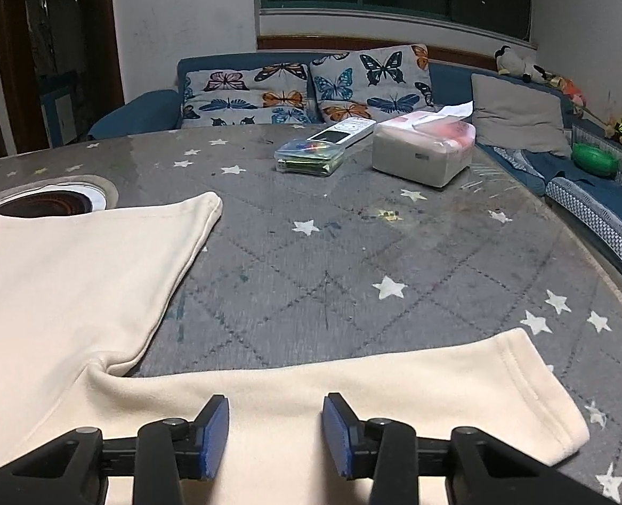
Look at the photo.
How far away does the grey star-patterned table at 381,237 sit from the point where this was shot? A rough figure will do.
31 cm
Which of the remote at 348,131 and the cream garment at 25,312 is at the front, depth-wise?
the cream garment
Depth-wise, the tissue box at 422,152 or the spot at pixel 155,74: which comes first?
the tissue box at 422,152
